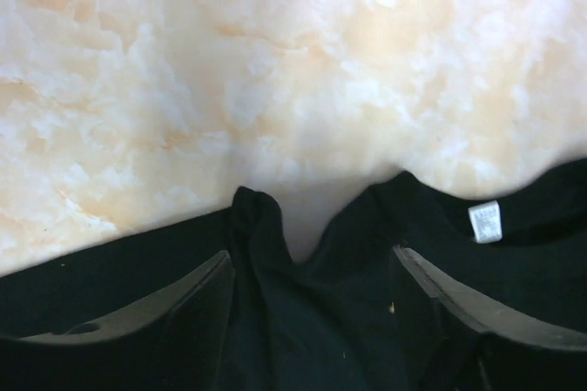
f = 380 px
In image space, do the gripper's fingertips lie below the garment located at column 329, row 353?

no

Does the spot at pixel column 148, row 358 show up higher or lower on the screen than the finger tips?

lower

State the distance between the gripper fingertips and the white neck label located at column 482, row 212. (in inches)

6.5 inches

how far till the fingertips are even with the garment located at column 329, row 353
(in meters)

0.010 meters

